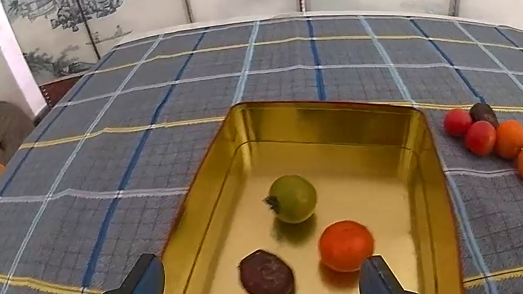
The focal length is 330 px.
> With scissors working up from the picture's bottom, which of the dark wrinkled fruit at pixel (265,276) or the orange fruit at pixel (513,137) do they reach first? Format: JSON
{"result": "the dark wrinkled fruit"}
> Turn the picture a full 360 degrees. Is the dark wrinkled fruit at pixel (265,276) now to the left or right of the orange fruit at pixel (513,137)? Format: JSON
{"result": "left"}
> If a text caption were centered exactly between the orange fruit at pixel (513,137) and the dark wrinkled fruit at pixel (265,276), on which side of the caption would the dark wrinkled fruit at pixel (265,276) be: left or right? Format: JSON
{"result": "left"}
> Suppose the image is a map with north at the top. Is the dark wrinkled fruit at pixel (265,276) north of the orange fruit at pixel (513,137)? Format: JSON
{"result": "no"}
